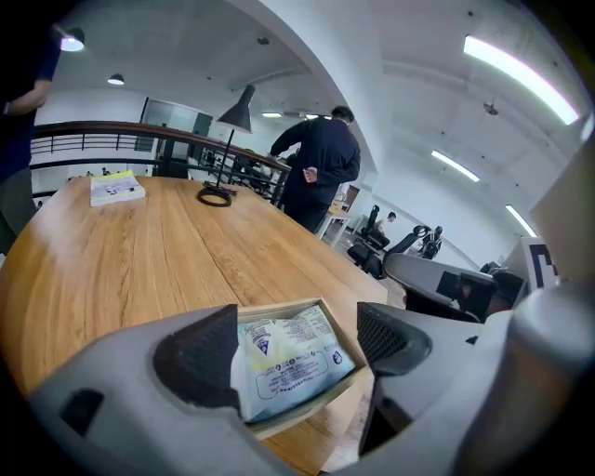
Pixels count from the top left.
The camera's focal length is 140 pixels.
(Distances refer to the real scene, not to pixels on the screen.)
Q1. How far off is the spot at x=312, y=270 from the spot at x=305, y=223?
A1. 0.886m.

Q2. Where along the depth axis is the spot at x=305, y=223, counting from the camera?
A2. 1.256m.

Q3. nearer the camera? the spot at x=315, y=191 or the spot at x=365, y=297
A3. The spot at x=365, y=297.

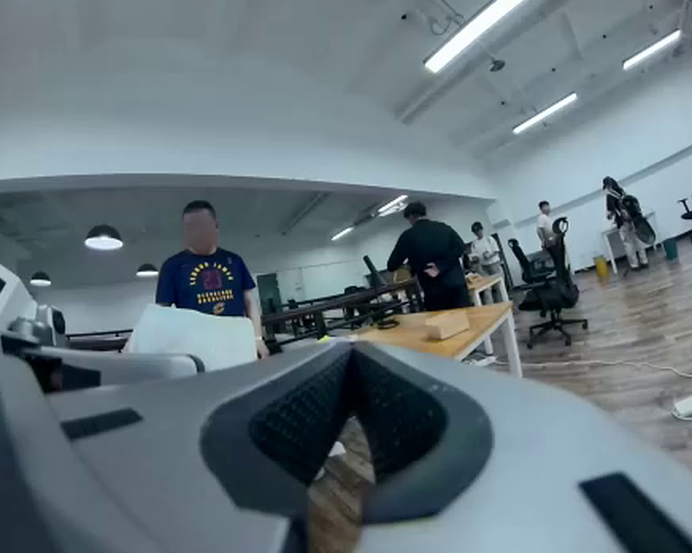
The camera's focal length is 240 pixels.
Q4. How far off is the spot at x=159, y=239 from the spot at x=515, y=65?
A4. 8.269m.

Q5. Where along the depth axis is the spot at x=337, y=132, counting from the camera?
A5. 2.425m.

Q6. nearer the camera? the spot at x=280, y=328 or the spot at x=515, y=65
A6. The spot at x=515, y=65.

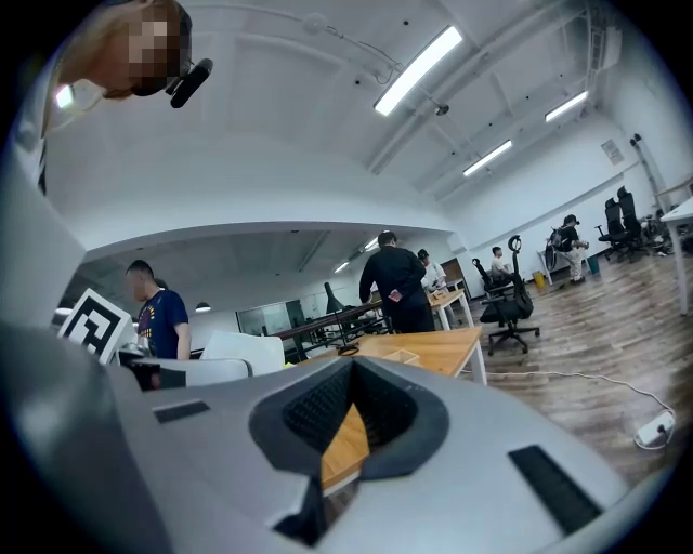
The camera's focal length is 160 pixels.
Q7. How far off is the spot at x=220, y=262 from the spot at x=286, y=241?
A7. 2.290m.

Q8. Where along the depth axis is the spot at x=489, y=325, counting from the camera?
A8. 2.140m.

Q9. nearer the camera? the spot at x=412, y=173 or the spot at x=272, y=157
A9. The spot at x=272, y=157.

